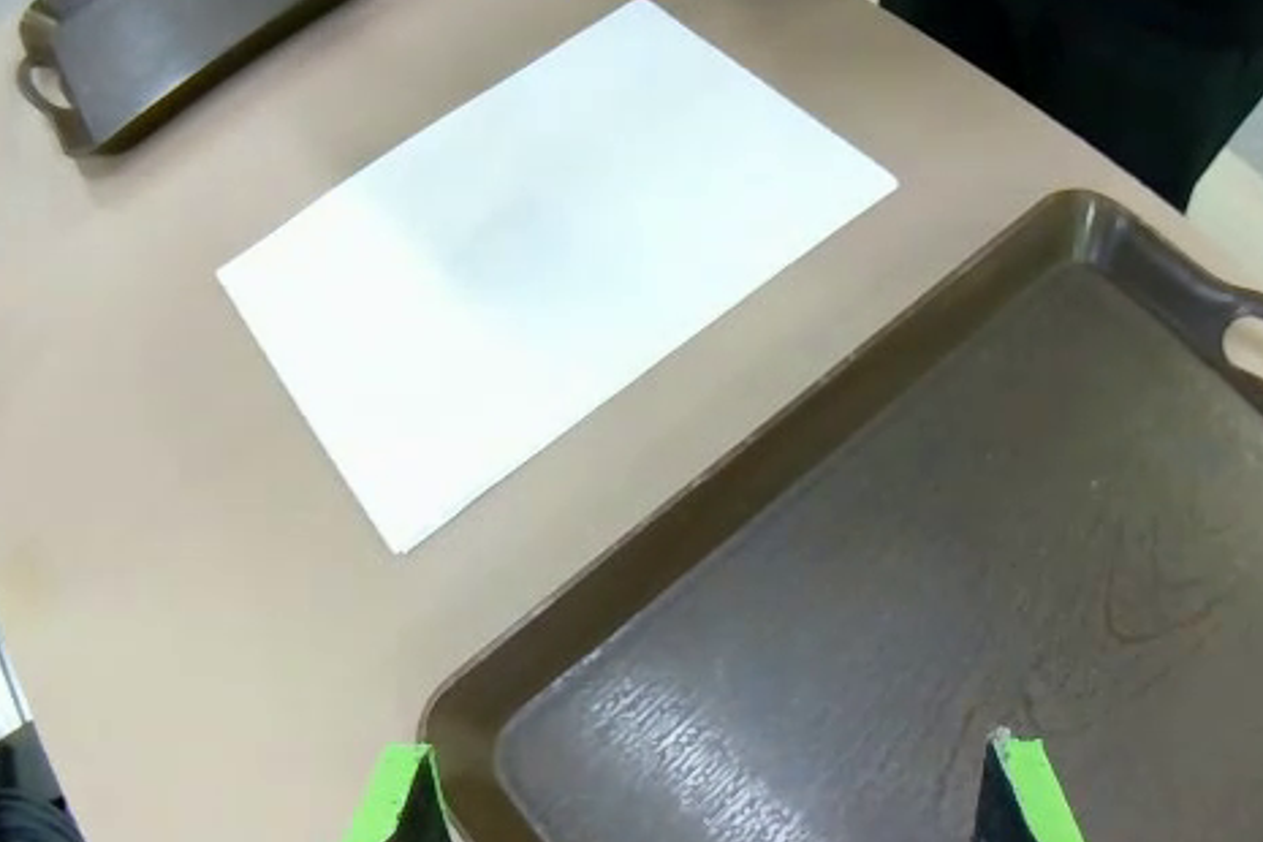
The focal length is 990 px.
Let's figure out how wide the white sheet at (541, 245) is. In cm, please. 30.2 centimeters.
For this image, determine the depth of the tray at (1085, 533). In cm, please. 37.2 centimeters.
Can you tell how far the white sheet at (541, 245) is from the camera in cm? 49.4 centimeters.
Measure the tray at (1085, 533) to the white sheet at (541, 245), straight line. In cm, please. 29.7 centimeters.
